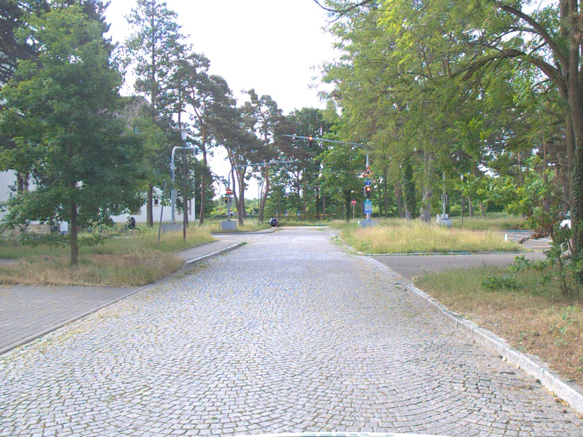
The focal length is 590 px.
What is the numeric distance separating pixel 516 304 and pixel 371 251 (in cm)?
1590

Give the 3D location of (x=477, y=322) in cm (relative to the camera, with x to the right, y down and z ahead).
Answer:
(260, 138, 812)

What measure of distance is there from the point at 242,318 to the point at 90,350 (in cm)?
238

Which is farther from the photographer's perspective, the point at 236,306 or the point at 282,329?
the point at 236,306

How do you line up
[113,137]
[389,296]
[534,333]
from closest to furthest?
[534,333] → [389,296] → [113,137]

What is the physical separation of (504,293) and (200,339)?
506 cm

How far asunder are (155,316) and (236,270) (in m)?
7.68

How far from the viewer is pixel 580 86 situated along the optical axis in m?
12.3

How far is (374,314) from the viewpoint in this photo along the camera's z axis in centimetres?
933

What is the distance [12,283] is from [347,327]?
982 centimetres

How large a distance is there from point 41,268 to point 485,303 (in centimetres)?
1251

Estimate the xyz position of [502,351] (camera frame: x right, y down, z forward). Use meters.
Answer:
(2.44, 1.48, 6.73)

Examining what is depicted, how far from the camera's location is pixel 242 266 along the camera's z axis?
18.5 metres

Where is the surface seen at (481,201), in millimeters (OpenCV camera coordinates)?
(3206, -264, 9804)

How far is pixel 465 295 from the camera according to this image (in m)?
9.86

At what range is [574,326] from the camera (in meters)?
6.34

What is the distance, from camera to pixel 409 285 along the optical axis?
13429 mm

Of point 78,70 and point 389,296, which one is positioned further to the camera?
point 78,70

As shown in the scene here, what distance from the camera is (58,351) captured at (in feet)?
24.2

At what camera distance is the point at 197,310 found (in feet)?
32.6

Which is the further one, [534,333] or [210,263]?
[210,263]

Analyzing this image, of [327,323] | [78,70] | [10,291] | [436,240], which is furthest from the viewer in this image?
[436,240]

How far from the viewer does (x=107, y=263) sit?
18314mm
